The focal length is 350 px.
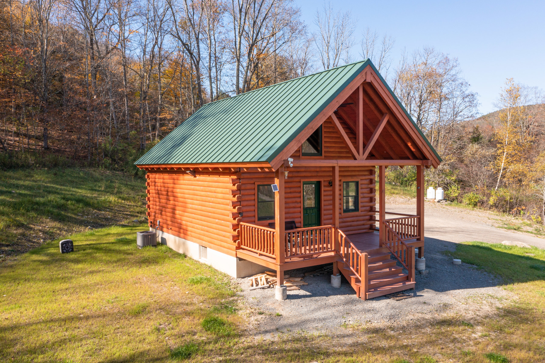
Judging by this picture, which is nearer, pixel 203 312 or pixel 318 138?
pixel 203 312

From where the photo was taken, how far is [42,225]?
1655 cm

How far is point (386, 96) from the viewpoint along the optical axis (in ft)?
35.7

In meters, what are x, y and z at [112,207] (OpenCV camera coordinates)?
(-9.59, 1.55, 20.84)

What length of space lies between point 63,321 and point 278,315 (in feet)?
16.5

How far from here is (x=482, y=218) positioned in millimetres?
26234

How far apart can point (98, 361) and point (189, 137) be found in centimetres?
1030

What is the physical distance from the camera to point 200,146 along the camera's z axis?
13258mm

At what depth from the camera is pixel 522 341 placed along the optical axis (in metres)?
7.44

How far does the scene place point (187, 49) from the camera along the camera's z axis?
27.6 meters

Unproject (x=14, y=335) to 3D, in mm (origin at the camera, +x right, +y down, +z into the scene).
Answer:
(-5455, 3255, 7371)

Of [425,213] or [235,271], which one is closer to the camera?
[235,271]

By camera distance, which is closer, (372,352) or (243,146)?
(372,352)

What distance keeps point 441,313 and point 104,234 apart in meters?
15.1

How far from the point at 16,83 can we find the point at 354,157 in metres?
25.4

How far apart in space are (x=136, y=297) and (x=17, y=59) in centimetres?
2358

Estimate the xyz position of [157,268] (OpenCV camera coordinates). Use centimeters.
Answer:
(-409, 310, 1238)

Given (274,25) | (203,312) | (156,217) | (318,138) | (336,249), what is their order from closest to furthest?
(203,312)
(336,249)
(318,138)
(156,217)
(274,25)

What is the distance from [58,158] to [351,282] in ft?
74.6

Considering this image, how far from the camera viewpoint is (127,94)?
33.4 m

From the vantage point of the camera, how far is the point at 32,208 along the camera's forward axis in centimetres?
1725

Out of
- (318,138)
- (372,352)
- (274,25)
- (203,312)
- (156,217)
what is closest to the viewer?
(372,352)

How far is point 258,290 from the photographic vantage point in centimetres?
1032
